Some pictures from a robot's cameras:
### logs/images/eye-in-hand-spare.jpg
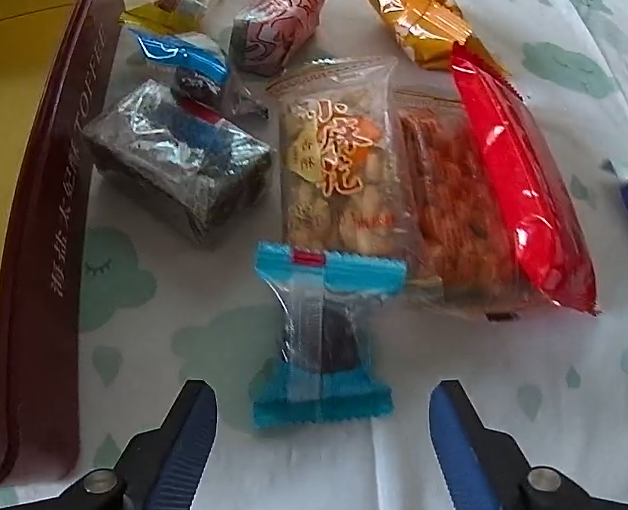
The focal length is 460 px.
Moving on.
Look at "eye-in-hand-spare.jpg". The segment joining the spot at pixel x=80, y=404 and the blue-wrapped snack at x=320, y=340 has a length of 3 inches.
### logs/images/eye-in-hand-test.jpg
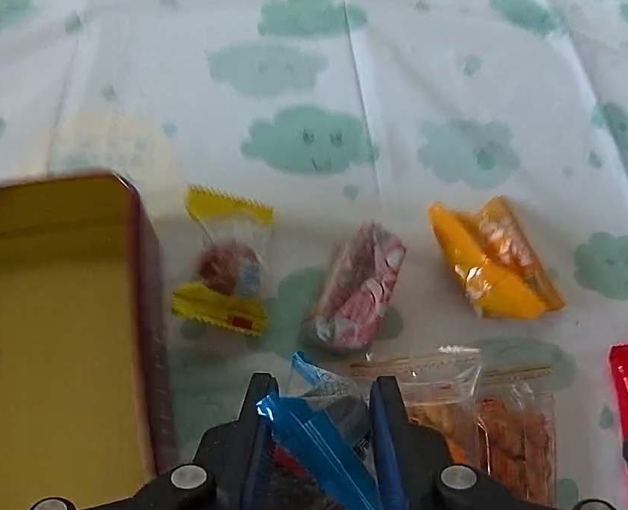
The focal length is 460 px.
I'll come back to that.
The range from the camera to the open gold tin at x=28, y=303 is 7 inches.
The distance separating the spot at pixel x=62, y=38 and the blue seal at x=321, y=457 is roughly 11 inches.
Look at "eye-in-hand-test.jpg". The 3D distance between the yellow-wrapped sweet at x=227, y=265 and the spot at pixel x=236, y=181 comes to 2 inches.
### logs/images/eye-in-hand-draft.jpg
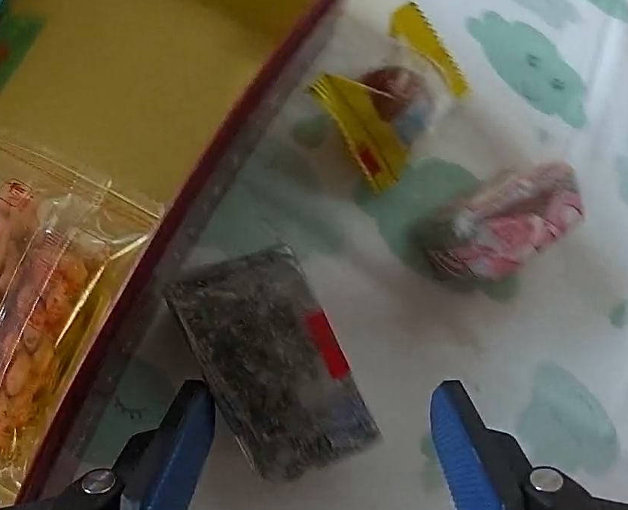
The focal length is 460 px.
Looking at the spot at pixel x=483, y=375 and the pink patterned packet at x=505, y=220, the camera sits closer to the pink patterned packet at x=505, y=220.
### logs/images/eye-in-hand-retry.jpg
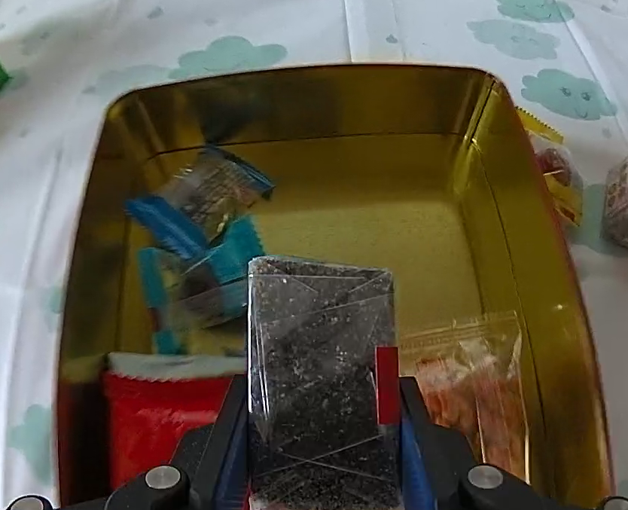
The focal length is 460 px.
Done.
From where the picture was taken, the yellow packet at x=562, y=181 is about 8 inches away.
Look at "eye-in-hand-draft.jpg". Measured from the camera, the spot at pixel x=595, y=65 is 7 inches away.
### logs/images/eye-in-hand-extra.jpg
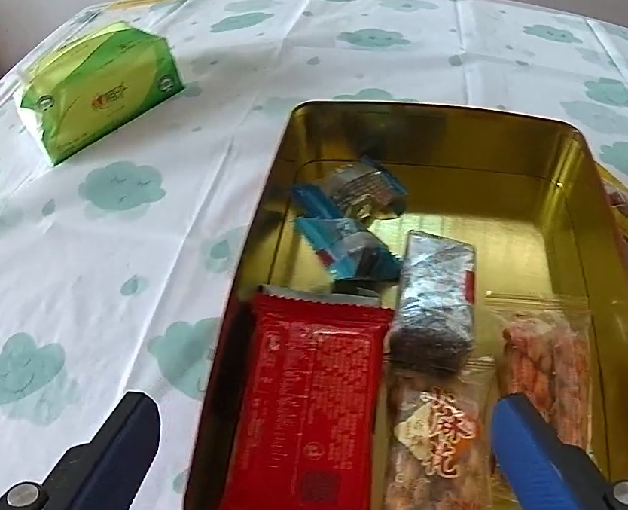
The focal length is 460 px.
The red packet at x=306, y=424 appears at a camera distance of 7 inches.
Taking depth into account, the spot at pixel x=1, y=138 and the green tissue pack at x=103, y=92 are 6 inches apart.
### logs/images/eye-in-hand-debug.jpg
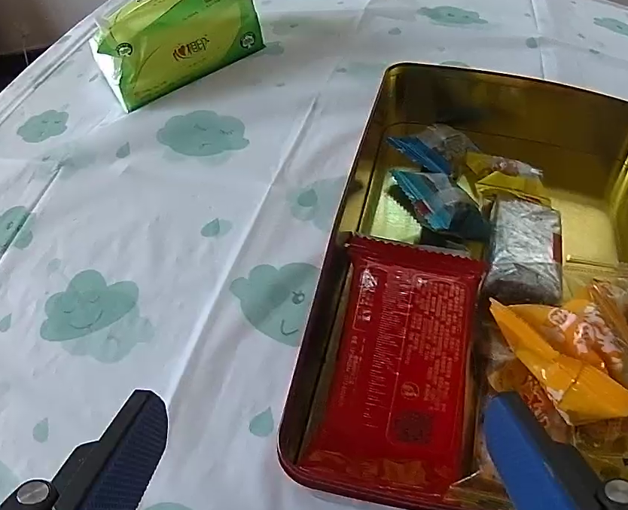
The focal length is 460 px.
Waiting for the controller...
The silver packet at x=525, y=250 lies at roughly 8 inches from the camera.
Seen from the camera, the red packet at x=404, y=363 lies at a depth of 7 inches.
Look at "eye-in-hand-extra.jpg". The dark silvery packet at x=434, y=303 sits 8 inches from the camera.
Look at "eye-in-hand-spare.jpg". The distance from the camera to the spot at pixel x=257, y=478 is 5 inches.
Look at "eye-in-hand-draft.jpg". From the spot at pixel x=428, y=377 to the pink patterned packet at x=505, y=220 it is 2 inches.
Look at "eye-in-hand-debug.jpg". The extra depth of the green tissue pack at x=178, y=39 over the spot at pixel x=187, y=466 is 6 inches.
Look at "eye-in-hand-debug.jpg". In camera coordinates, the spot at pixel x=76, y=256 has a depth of 11 inches.
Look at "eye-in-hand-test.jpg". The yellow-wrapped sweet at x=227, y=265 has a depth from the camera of 7 inches.
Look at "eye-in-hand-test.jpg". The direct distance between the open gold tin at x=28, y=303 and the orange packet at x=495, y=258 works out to 8 inches.
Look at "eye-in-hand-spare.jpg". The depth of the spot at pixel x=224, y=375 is 6 inches.
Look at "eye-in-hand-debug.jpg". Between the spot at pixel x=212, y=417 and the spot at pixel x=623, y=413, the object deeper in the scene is the spot at pixel x=212, y=417.
